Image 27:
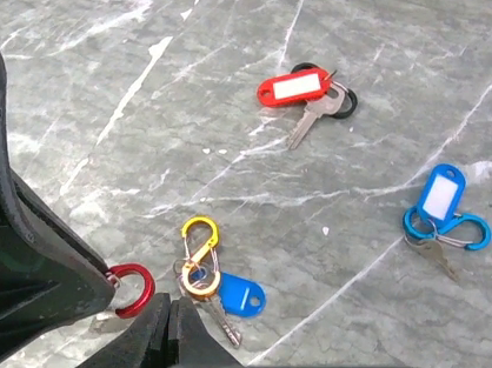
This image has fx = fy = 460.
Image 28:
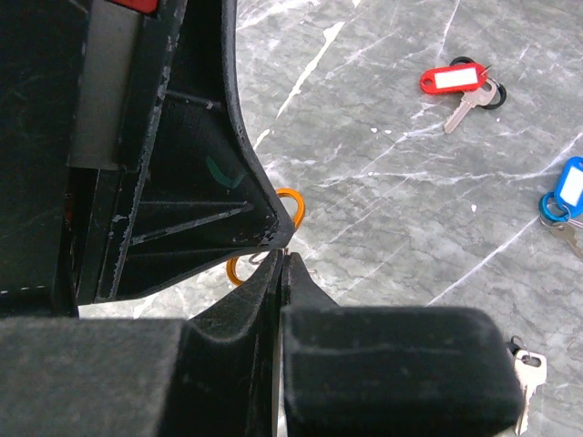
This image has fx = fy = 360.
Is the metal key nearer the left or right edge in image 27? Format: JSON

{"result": "right"}

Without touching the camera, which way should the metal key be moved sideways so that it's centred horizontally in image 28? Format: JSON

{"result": "left"}

